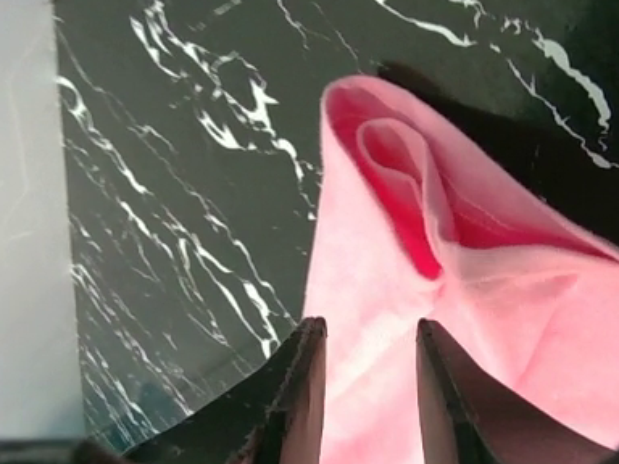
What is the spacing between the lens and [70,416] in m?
0.860

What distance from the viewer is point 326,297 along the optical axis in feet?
0.785

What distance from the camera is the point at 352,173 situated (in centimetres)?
19.3

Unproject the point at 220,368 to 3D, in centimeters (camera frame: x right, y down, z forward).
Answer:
(-5.6, 8.6, 40.6)

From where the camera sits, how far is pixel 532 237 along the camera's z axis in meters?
0.162

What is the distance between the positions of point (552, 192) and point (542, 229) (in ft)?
0.033

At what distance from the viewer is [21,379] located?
674 mm

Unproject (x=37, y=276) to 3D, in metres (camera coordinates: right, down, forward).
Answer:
(-0.222, 0.037, 0.542)

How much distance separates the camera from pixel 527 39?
14.6 centimetres

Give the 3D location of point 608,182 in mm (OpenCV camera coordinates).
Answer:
(72, -12, 145)

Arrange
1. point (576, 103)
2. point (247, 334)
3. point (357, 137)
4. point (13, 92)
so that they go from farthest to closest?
point (13, 92), point (247, 334), point (357, 137), point (576, 103)

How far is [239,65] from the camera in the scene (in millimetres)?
242

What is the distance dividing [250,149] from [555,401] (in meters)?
0.152

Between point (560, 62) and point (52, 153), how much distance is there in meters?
0.373

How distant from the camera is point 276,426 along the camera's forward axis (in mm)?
85

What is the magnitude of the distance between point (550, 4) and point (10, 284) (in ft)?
1.615

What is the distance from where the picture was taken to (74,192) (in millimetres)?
466

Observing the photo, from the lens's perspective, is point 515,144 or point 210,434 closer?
point 210,434

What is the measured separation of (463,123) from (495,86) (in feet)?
0.053

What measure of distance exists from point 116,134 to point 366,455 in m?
0.218

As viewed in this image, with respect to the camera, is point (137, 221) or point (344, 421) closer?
point (344, 421)

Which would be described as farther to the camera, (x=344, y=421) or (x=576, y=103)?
(x=344, y=421)

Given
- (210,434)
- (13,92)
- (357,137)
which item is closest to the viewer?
(210,434)
